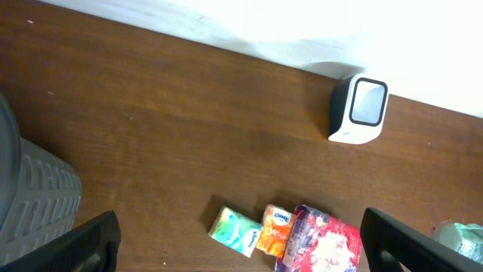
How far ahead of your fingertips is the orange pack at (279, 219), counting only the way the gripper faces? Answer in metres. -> Close to 0.25 metres.
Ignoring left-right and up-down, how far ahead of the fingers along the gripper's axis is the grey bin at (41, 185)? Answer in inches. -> The grey bin at (41, 185) is 4 inches ahead.
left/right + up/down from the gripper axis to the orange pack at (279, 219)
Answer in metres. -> Move the gripper 0.06 metres to the right and 0.24 metres down.
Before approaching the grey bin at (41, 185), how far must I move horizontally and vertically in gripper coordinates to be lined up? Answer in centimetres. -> The alignment correction needed for the grey bin at (41, 185) in the end effector's frame is 18 centimetres to the left and 6 centimetres down.
